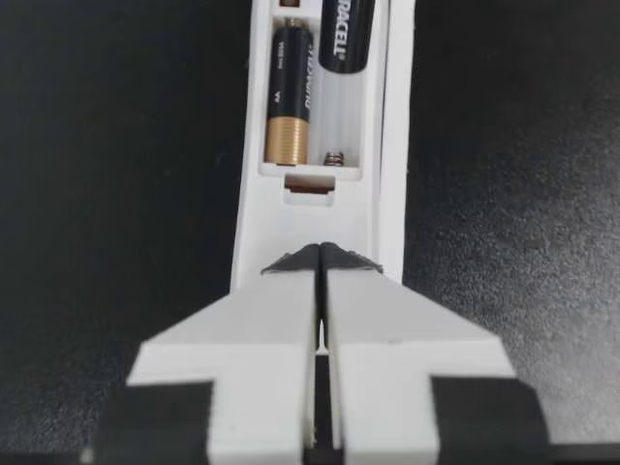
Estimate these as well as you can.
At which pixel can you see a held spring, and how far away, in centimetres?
I can't find the held spring in this picture.
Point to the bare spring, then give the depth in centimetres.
(333, 156), 19cm
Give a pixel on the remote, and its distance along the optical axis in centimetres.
(395, 146), 21cm
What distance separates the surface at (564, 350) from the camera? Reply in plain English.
About 21cm.
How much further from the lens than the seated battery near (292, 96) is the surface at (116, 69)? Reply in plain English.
4cm.
